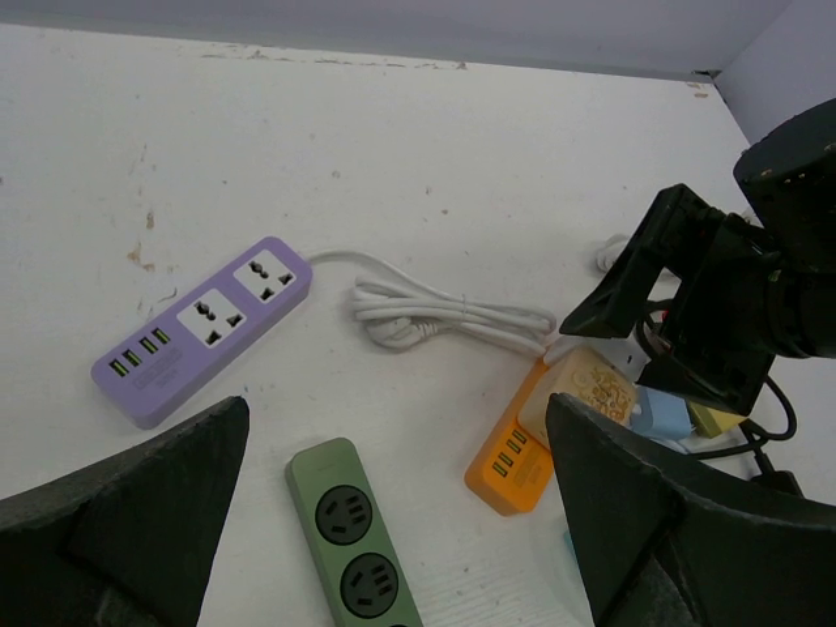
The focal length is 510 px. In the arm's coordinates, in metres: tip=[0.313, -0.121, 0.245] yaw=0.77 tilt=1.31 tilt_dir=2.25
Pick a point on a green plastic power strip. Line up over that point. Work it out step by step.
Green plastic power strip: at (363, 581)
Where the gripper would land: (312, 491)
Offset right in the picture ≈ 0.035 m
Offset up in the picture ≈ -0.052 m
Picture right, in the arm's axes = (cos(yaw), sin(yaw)) = (cos(0.77), sin(0.77)) = (0.718, 0.696)
Picture up, in the arm's axes = (-sin(yaw), cos(yaw)) = (-0.696, 0.718)
Move = offset right · picture right + offset up · picture up = 0.035 · (0.718, 0.696) + (-0.052) · (-0.696, 0.718) = (0.061, -0.013) m
Goal = tip + move = (0.313, -0.121) + (0.061, -0.013) = (0.374, -0.134) m
Length of the move = √(0.061² + (-0.013)²) = 0.062 m
Lined up already (within 0.02 m)? 0.062 ≥ 0.02, so no
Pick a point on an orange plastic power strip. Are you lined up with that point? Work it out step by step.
Orange plastic power strip: at (512, 469)
Where the gripper would land: (312, 491)
Offset right in the picture ≈ 0.143 m
Offset up in the picture ≈ 0.021 m
Picture right, in the arm's axes = (cos(yaw), sin(yaw)) = (cos(0.77), sin(0.77)) = (0.718, 0.696)
Picture up, in the arm's axes = (-sin(yaw), cos(yaw)) = (-0.696, 0.718)
Move = offset right · picture right + offset up · picture up = 0.143 · (0.718, 0.696) + 0.021 · (-0.696, 0.718) = (0.088, 0.115) m
Goal = tip + move = (0.313, -0.121) + (0.088, 0.115) = (0.401, -0.006) m
Length of the move = √(0.088² + 0.115²) = 0.145 m
Lined up (within 0.02 m)? 0.145 ≥ 0.02, so no
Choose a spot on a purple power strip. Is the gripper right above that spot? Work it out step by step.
Purple power strip: at (149, 372)
Where the gripper would land: (312, 491)
Offset right in the picture ≈ -0.110 m
Offset up in the picture ≈ 0.068 m
Picture right, in the arm's axes = (cos(yaw), sin(yaw)) = (cos(0.77), sin(0.77)) = (0.718, 0.696)
Picture up, in the arm's axes = (-sin(yaw), cos(yaw)) = (-0.696, 0.718)
Move = offset right · picture right + offset up · picture up = -0.110 · (0.718, 0.696) + 0.068 · (-0.696, 0.718) = (-0.126, -0.028) m
Goal = tip + move = (0.313, -0.121) + (-0.126, -0.028) = (0.187, -0.149) m
Length of the move = √((-0.126)² + (-0.028)²) = 0.129 m
Lined up (within 0.02 m)? 0.129 ≥ 0.02, so no
